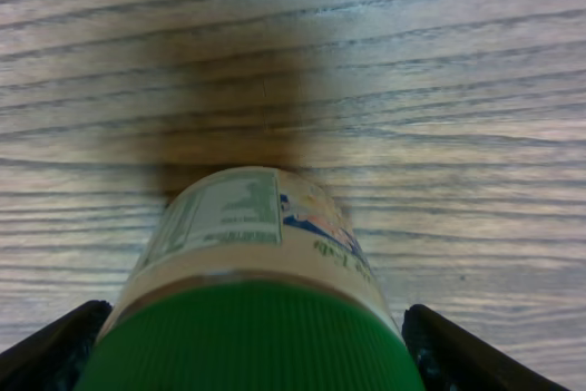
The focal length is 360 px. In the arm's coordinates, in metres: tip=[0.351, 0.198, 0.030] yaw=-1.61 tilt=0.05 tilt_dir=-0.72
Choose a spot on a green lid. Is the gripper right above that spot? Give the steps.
Green lid: pixel (261, 335)
Going straight down, the gripper lands at: (257, 247)
Gap right in the picture ≈ -0.001 m
Gap up in the picture ≈ 0.026 m (as if seen from straight overhead; perspective puts the point's pixel below the landing spot)
Picture right, in the arm's axes = (cos(yaw), sin(yaw)) = (cos(-1.61), sin(-1.61)) = (-0.039, -0.999)
Picture up, in the arm's axes = (-sin(yaw), cos(yaw)) = (0.999, -0.039)
Move = gap right × picture right + gap up × picture up = -0.001 × (-0.039, -0.999) + 0.026 × (0.999, -0.039) = (0.026, 0.000) m
Target = tip + move = (0.351, 0.198) + (0.026, 0.000) = (0.377, 0.198) m
Length of the move = √(0.026² + 0.000²) = 0.026 m
Lined up (within 0.02 m)? 0.026 ≥ 0.02, so no
